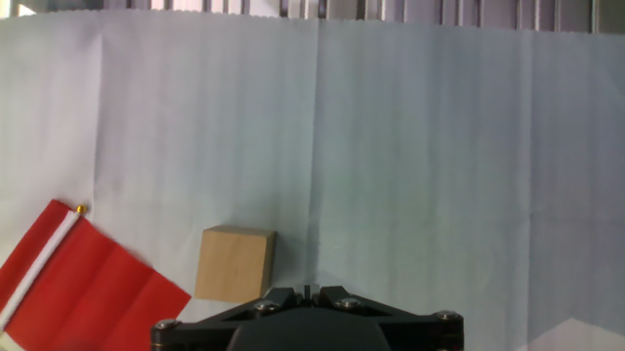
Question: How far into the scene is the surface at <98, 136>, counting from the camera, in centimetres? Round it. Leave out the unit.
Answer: 45

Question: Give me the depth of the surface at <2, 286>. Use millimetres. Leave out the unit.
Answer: 443

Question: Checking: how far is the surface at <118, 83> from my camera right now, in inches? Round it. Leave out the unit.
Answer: 18

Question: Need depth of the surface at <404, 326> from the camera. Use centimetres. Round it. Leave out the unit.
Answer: 12

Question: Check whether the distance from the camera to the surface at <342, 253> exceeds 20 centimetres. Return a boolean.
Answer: true

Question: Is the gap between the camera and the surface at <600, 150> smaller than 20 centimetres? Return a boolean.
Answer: false

